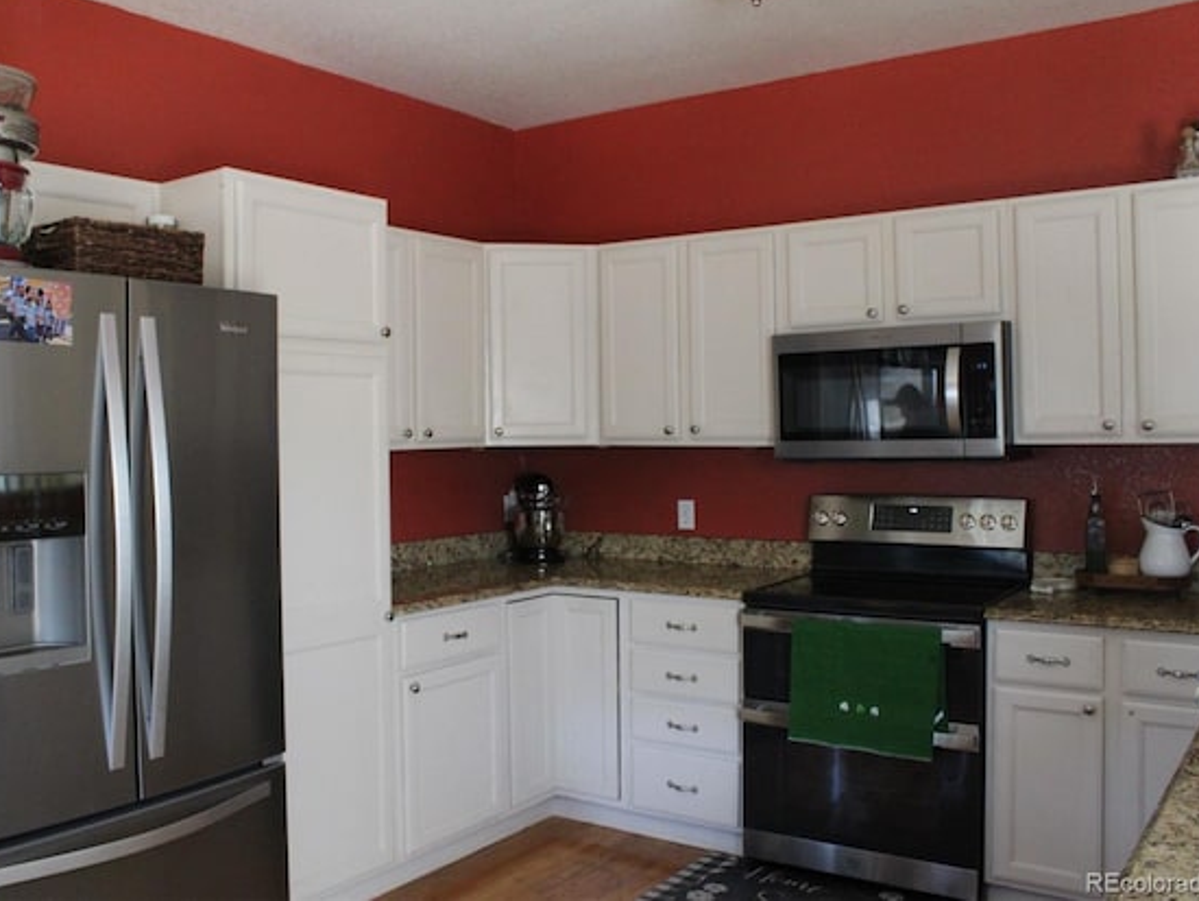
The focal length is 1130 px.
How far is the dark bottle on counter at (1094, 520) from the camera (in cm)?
350.0
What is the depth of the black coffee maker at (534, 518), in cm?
453.5
